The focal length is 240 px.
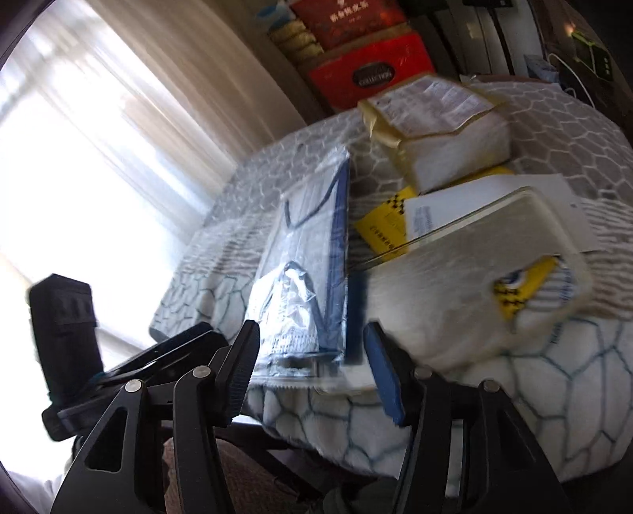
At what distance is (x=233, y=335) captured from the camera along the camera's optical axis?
0.217 meters

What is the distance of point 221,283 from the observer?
0.280 metres

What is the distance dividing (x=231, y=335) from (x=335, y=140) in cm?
29.4

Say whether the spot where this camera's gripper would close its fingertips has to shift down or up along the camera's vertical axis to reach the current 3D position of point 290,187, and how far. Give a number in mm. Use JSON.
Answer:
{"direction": "up", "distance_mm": 138}

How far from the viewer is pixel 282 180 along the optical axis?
0.345 meters

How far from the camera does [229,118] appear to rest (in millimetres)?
491

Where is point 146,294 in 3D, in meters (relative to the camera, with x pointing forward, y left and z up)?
(0.504, 0.407, -0.080)

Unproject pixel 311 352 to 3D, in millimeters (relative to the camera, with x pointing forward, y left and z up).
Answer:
(143, -1, -56)

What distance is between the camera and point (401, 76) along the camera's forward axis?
1.424 feet

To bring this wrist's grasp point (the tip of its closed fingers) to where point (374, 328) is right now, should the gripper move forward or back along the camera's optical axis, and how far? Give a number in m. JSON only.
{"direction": "back", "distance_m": 0.027}

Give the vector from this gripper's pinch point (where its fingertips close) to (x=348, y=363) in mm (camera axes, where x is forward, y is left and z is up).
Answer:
(10, -22, -25)

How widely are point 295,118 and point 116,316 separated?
27.07 inches

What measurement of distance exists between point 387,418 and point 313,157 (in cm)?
32.6

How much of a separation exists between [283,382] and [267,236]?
17.3 centimetres

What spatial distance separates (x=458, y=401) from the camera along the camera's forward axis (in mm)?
61

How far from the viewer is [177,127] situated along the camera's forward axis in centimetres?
41.2

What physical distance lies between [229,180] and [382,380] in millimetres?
521

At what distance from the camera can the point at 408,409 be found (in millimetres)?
63

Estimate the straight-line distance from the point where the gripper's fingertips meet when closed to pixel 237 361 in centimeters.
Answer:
5.3

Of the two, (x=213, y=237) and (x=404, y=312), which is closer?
(x=404, y=312)

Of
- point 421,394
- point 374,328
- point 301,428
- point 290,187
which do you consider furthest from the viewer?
point 290,187

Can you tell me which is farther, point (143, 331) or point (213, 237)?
point (143, 331)

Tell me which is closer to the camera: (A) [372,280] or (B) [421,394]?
(B) [421,394]

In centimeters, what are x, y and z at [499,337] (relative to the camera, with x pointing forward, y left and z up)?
(9.6, -10.0, -4.0)

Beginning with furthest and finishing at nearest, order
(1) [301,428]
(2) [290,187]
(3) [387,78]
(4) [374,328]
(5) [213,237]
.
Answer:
(3) [387,78] → (5) [213,237] → (2) [290,187] → (1) [301,428] → (4) [374,328]

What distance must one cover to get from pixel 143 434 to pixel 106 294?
1.871 feet

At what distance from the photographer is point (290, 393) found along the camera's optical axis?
153 millimetres
